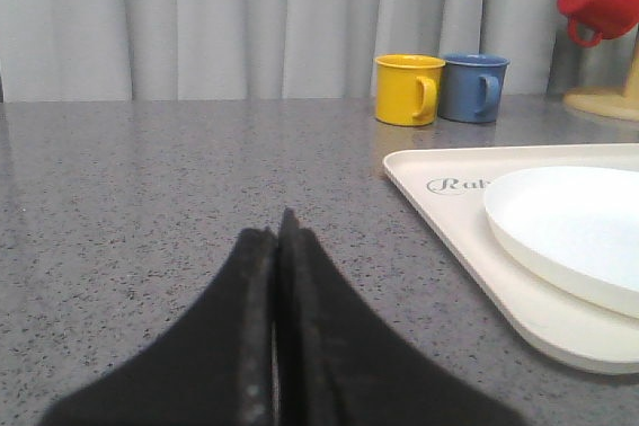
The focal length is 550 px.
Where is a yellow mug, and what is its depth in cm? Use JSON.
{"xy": [407, 77], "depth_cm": 58.9}
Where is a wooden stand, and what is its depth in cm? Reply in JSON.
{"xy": [605, 101], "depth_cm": 67.9}
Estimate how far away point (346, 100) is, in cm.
73.1
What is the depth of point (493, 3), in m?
0.744
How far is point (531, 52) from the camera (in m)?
0.751
